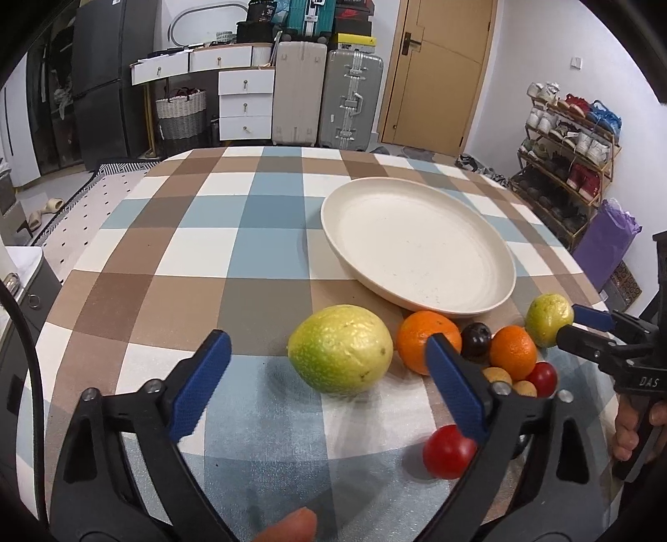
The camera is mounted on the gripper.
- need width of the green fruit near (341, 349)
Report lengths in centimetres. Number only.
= 5.2
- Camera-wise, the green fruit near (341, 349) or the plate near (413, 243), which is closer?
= green fruit
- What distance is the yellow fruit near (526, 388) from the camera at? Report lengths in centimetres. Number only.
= 12.2
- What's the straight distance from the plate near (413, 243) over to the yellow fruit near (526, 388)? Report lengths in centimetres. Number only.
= 18.6
